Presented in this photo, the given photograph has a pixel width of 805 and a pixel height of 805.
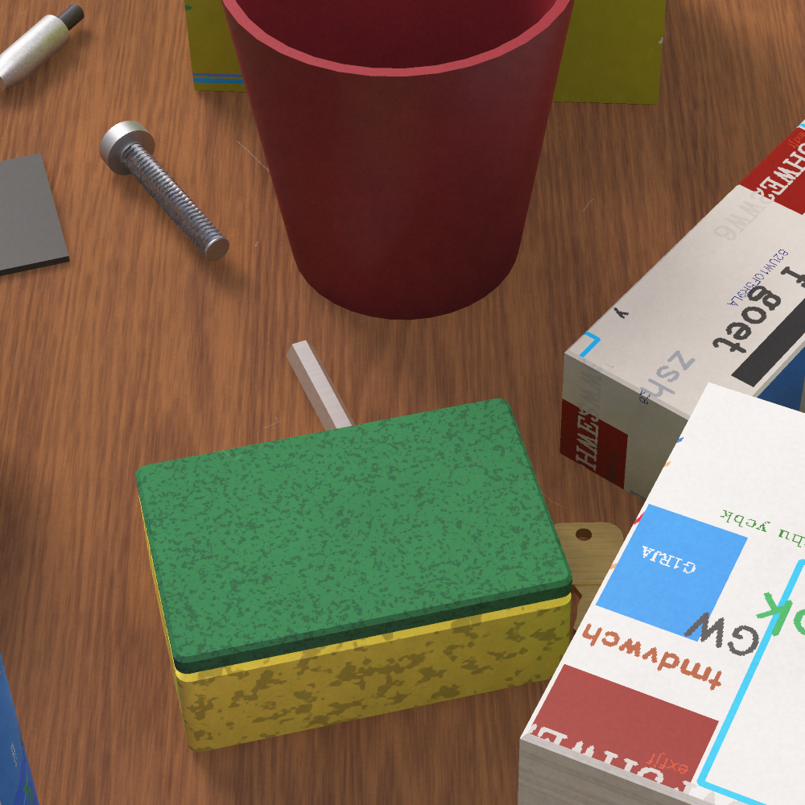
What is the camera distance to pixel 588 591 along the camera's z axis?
1.789ft

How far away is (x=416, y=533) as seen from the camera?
514 mm

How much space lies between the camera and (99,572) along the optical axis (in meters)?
0.556

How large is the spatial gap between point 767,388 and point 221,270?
0.539ft

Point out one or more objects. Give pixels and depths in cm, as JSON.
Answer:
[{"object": "sponge", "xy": [354, 572], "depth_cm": 50.7}]

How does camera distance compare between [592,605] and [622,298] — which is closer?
[592,605]

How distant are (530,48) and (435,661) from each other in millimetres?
148

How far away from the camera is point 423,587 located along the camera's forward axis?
50.4cm

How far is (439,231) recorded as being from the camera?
0.583 meters

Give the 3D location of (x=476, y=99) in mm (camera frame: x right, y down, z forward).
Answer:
(18, -73, 546)

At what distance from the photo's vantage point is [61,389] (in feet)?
1.962

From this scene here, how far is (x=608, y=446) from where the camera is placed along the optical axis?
0.562m

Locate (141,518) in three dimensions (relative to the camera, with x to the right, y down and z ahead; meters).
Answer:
(-0.065, 0.029, 0.568)

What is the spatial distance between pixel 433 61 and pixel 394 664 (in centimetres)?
19.4

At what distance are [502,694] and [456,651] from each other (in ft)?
0.075

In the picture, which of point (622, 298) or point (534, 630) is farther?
point (622, 298)

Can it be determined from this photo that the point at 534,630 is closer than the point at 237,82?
Yes

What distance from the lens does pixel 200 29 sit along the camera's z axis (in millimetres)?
661
